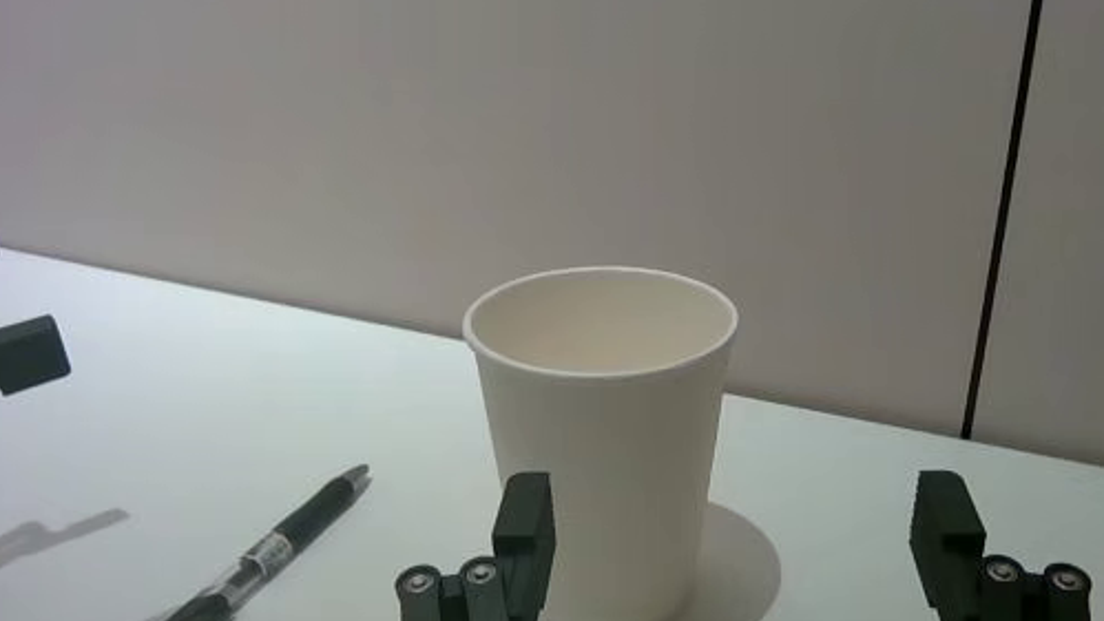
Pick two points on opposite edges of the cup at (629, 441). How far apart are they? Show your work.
True size ≈ 12.5 cm
Opposite edges: (586, 269), (672, 614)
Size in pixels = √((672 - 586)² + (614 - 269)²) = 356 px
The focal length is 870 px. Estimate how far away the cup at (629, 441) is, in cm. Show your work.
Depth = focal length · true size / size in pixels = 870 · 12.5 / 356 = 30.5 cm
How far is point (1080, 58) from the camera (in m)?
0.347
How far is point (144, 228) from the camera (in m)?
0.596
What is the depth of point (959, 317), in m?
0.408
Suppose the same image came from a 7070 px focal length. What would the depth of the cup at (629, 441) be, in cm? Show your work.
Depth = focal length · true size / size in pixels = 7070 · 12.5 / 356 = 248.2 cm
